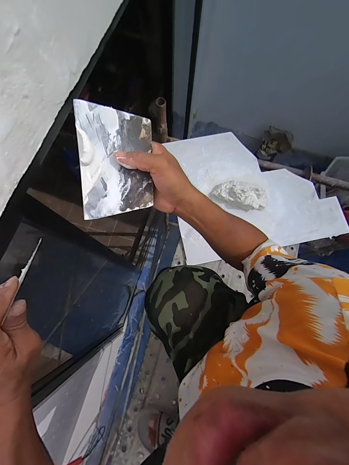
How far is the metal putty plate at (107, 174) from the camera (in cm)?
27.7
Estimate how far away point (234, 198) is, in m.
0.71
